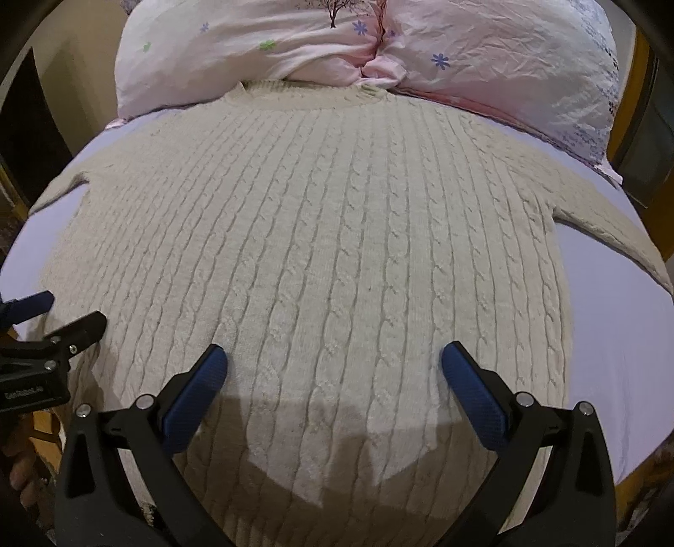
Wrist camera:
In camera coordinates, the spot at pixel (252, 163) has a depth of 17.4 cm.
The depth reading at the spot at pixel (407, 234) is 13.7 cm.
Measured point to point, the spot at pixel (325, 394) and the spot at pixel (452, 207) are 13.1 cm apart.
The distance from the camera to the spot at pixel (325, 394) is 9.6 cm.
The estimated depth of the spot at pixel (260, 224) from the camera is 13.9 cm.
